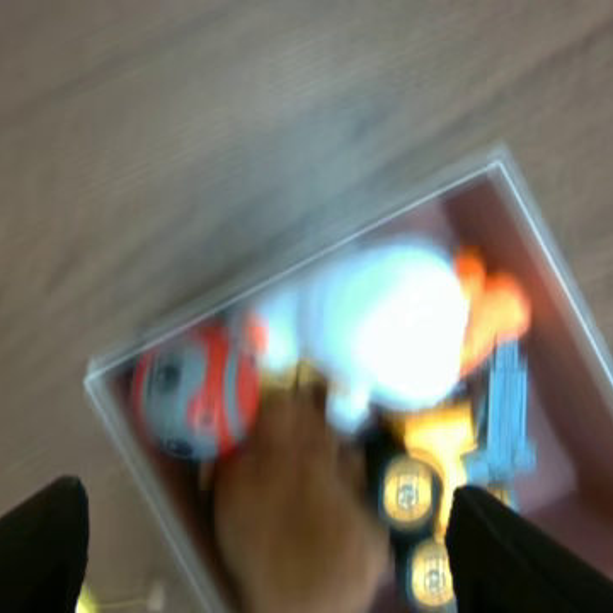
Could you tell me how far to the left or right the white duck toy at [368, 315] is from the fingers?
Right 2 inches.

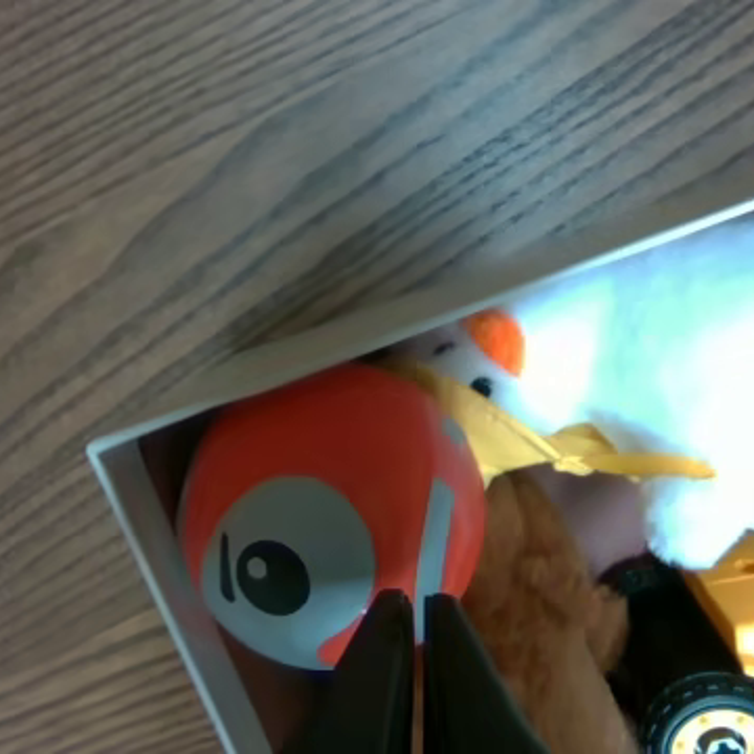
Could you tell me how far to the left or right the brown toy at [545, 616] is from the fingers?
Right 1 inch.

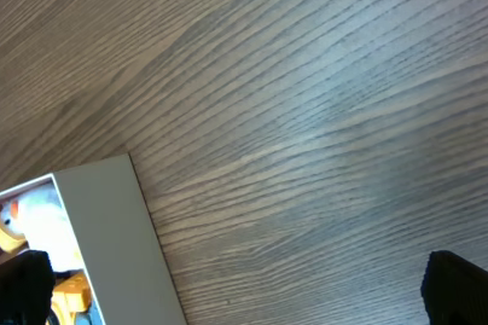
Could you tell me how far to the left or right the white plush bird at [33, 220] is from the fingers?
Left 7 inches.

